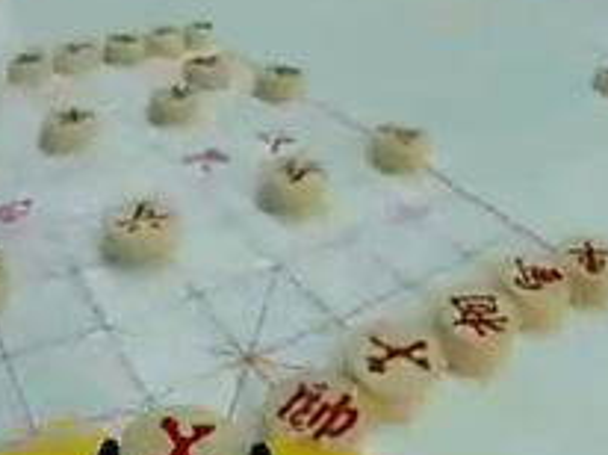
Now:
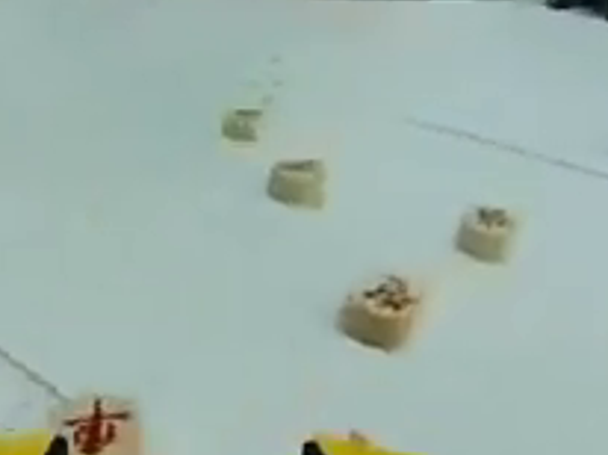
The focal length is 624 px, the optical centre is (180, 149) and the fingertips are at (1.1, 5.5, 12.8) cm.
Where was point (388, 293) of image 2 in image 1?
out of view
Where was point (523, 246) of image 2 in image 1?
out of view
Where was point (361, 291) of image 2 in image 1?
out of view
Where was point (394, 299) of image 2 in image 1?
out of view
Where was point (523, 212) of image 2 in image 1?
out of view
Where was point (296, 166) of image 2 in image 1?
out of view
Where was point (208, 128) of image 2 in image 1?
[581, 81]
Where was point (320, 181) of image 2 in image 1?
out of view
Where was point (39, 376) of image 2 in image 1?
[523, 228]
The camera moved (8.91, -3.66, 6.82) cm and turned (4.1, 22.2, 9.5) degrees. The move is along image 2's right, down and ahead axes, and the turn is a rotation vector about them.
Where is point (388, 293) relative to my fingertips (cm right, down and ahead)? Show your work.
Match in image 1: out of view, so can't triangulate
Depth ~ 19.4 cm
Right of the camera ~ 6.9 cm
Down from the camera ~ 4.8 cm
Offset = (right, down, depth) - fingertips = (6.9, 4.8, 19.4) - (1.1, 5.5, 12.8) = (5.8, -0.7, 6.6) cm
Between the fingers? no
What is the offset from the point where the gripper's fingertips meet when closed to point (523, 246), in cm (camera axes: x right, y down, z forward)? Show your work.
Match in image 1: out of view, so can't triangulate
Depth ~ 23.2 cm
Right of the camera ~ 14.5 cm
Down from the camera ~ 4.1 cm
Offset = (right, down, depth) - fingertips = (14.5, 4.1, 23.2) - (1.1, 5.5, 12.8) = (13.4, -1.4, 10.4) cm
Between the fingers? no
